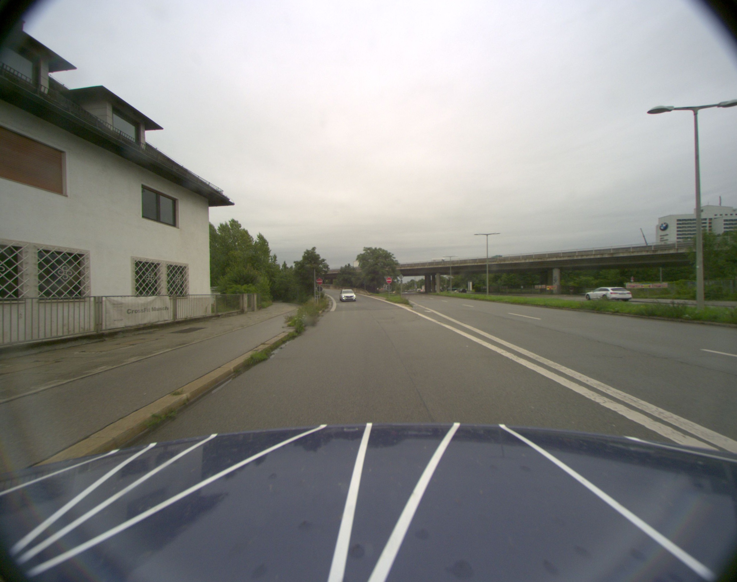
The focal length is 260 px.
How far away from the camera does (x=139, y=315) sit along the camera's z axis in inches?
325

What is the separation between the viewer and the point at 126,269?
32.3 feet

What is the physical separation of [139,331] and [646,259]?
6454 cm

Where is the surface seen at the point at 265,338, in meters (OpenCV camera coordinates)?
(-3.47, 1.49, 8.56)

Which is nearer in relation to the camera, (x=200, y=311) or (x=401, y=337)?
(x=401, y=337)

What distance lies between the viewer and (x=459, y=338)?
8.33 m

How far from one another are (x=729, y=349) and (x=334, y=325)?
12.2 metres

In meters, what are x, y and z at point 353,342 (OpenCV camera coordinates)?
(-0.53, 1.57, 8.37)

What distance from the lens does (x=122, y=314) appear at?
7.72m

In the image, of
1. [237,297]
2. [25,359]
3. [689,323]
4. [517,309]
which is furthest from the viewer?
[517,309]

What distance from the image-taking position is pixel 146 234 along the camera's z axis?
1063 centimetres

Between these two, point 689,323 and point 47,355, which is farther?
point 689,323

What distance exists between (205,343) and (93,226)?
606 cm

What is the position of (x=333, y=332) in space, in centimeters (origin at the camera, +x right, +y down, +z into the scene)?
(-146, 156, 1048)

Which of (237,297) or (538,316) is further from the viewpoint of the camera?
(237,297)

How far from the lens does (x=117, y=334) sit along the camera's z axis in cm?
912

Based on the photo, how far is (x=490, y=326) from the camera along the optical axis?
34.6ft

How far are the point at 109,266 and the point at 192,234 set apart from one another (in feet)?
13.9

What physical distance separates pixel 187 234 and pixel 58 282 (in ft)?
16.0

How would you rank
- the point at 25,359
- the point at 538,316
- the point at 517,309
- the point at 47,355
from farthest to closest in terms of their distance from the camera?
the point at 517,309 > the point at 538,316 > the point at 47,355 > the point at 25,359

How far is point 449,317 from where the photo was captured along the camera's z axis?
14101 millimetres

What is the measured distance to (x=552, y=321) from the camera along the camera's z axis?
11.3 metres

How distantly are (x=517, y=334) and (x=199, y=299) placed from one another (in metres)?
14.6
